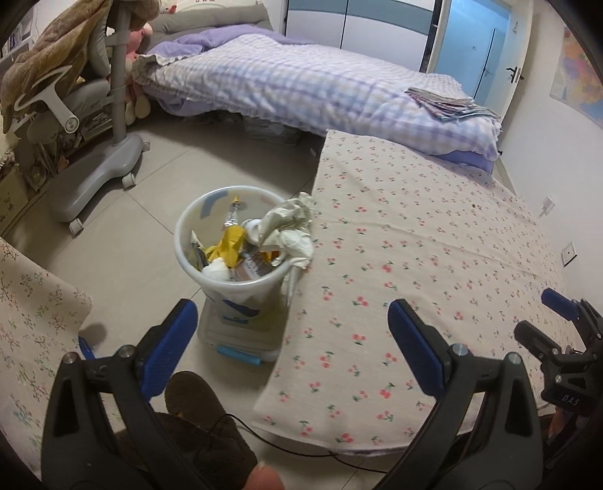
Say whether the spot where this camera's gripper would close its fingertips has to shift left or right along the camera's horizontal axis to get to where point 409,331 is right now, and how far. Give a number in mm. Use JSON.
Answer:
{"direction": "right", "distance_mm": 49}

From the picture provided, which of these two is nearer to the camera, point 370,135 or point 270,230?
point 270,230

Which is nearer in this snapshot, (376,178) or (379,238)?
(379,238)

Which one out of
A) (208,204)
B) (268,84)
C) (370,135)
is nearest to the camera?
(208,204)

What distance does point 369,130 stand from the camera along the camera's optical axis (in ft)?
1.815

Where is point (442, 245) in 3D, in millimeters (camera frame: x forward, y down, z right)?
(315, 13, 239)

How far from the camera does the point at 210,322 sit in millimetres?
406

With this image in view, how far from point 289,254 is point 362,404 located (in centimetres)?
19.9

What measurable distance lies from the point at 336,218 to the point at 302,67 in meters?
0.594

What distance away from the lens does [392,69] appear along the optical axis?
1.014m

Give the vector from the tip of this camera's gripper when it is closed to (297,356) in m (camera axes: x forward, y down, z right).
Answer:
(0.088, 0.088, 0.005)

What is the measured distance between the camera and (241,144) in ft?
3.359

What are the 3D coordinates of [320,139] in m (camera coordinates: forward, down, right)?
(1.023, -0.460, 0.131)

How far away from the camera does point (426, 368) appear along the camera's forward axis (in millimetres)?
64

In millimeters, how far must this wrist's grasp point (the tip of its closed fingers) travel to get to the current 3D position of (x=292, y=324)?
134

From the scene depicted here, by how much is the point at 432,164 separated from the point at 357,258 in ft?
1.235

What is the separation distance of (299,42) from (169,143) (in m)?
1.368

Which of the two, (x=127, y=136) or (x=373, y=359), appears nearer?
(x=373, y=359)

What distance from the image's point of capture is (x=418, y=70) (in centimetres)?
157.9

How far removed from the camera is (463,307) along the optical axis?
249 mm

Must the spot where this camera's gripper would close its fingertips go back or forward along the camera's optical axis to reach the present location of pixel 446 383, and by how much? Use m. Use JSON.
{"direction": "back", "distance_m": 0.078}

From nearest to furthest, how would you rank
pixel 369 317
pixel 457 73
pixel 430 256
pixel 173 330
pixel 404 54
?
pixel 173 330 → pixel 369 317 → pixel 430 256 → pixel 404 54 → pixel 457 73

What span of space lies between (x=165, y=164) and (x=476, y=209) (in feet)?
3.746

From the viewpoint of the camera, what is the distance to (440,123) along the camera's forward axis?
43.1cm

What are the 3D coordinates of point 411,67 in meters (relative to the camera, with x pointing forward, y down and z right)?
(1.592, -1.664, 1.166)

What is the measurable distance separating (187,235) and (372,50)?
2.519m

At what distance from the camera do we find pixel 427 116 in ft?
1.506
